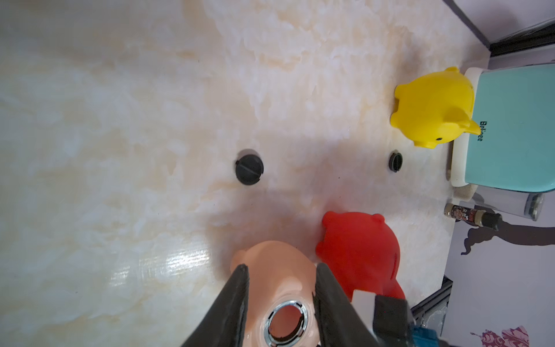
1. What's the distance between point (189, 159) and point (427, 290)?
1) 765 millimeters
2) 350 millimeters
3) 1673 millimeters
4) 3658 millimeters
1
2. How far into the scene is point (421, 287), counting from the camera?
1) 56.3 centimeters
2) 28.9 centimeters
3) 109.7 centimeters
1
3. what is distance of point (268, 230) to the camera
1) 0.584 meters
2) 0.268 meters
2
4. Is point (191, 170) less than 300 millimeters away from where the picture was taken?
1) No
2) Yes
2
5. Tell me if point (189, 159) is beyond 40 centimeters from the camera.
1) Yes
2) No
2
